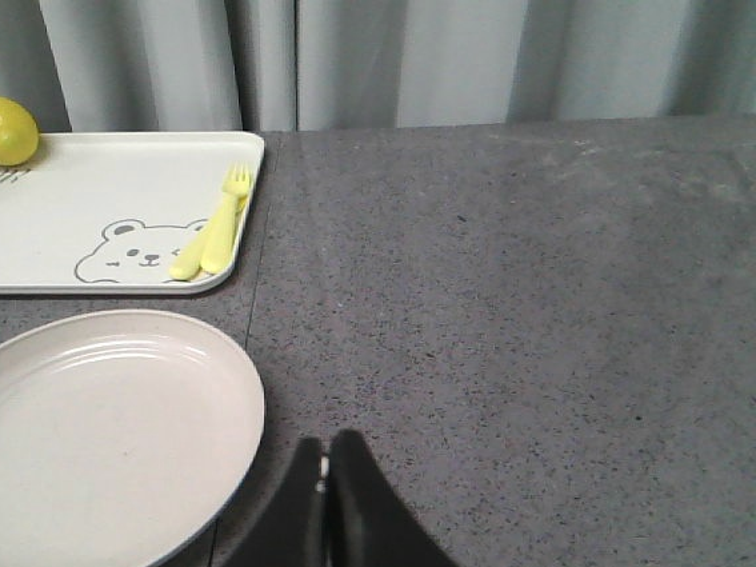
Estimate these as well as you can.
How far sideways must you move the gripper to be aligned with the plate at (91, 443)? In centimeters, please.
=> left by 14.0 centimeters
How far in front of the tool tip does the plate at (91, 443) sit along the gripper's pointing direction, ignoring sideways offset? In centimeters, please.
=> 23.0 centimeters
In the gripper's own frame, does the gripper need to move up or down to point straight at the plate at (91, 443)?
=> down
